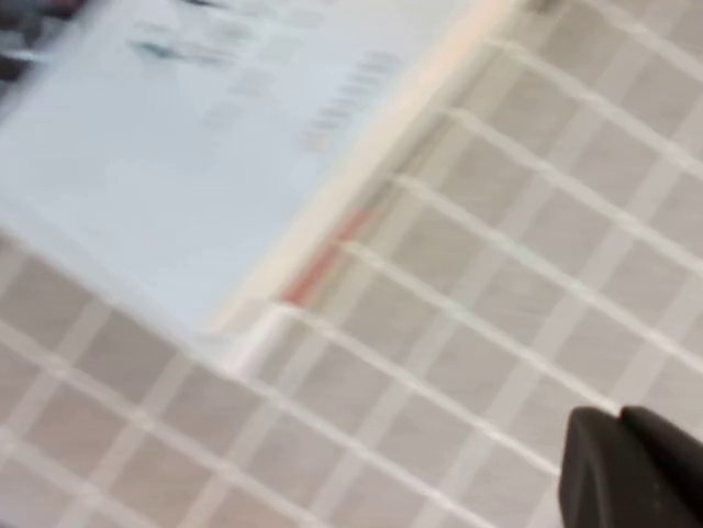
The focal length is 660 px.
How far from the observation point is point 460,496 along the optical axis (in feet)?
1.042

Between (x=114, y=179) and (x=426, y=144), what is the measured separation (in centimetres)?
15.6

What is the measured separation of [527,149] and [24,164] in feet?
0.737

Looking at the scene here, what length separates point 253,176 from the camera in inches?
8.99

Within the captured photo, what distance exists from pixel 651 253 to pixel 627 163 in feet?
0.153

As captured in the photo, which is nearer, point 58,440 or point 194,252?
point 194,252

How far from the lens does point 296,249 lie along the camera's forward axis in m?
0.251

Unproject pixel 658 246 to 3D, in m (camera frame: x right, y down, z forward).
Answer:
(0.155, -0.016, 0.336)

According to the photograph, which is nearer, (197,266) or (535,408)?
(197,266)

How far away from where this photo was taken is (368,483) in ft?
1.026

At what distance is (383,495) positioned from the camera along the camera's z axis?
31.4cm

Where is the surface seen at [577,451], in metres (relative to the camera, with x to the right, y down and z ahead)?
(0.037, 0.028, 0.110)

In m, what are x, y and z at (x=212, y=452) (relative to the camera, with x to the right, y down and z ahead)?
(-0.061, 0.078, 0.301)

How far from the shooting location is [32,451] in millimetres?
294

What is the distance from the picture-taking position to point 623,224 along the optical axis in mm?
335

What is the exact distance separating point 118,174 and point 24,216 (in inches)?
1.42

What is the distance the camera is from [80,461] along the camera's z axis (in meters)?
0.296

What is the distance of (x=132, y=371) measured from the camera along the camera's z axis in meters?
0.301

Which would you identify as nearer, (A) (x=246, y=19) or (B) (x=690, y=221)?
(A) (x=246, y=19)

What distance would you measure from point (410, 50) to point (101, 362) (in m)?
0.189

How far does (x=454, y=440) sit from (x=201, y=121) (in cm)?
18.7
